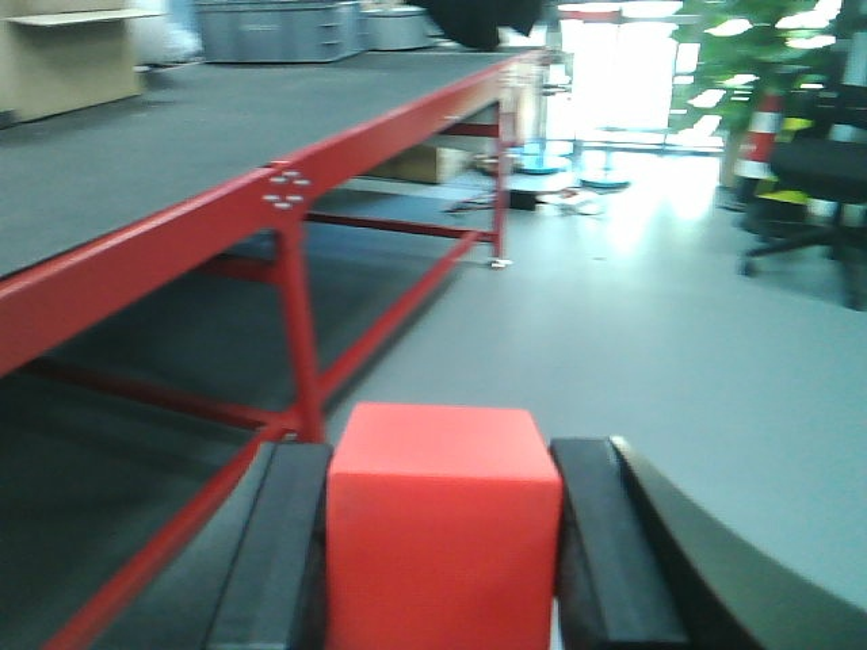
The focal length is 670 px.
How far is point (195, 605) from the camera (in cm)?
7.6
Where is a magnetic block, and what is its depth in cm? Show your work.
Location: (447, 493)
Edge pixels: (327, 526), (557, 526)
Apparent size = 557 - 327 = 230 px
Real size ≈ 3.3 cm
Distance = focal length * real size / apparent size = 670 * 3.3 / 230 = 9.6 cm
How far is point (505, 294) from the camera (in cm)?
245.1
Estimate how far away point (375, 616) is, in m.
0.098
